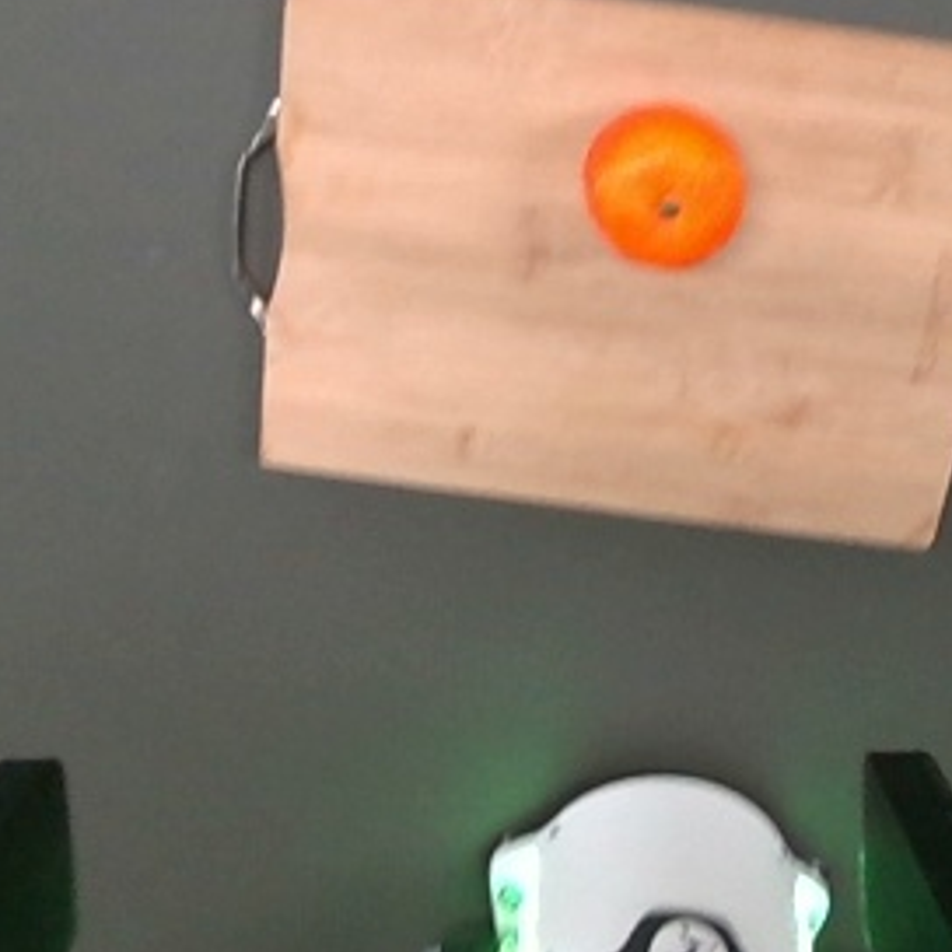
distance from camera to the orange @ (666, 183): 54.2 cm
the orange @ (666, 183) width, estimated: 6.3 cm
